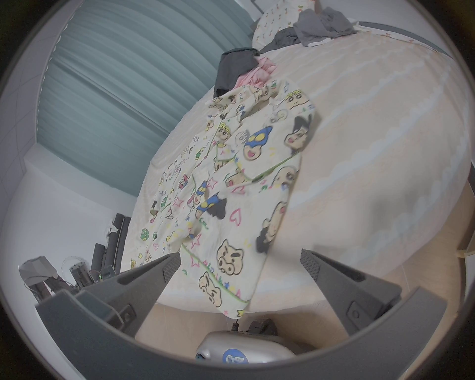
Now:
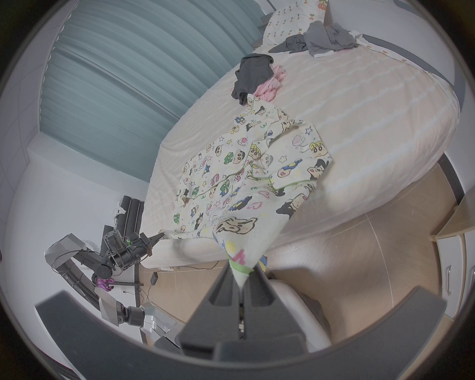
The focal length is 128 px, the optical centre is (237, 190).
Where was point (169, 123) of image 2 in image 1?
[160, 139]
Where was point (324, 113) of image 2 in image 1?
[336, 94]
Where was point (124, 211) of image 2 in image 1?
[116, 230]
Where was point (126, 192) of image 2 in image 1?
[119, 210]
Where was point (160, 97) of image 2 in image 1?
[151, 111]
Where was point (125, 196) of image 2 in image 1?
[117, 213]
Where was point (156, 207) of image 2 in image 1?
[134, 232]
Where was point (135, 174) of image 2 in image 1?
[129, 191]
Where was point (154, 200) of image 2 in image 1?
[134, 223]
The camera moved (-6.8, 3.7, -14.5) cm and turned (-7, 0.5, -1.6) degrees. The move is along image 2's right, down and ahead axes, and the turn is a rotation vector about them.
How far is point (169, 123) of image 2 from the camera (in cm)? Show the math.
Same point in image 1: (160, 139)
Lens distortion: too large to triangulate
Estimated depth ~ 157.9 cm
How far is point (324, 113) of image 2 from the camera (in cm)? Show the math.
Same point in image 1: (336, 94)
Lens distortion: too large to triangulate
Estimated depth ~ 27.1 cm
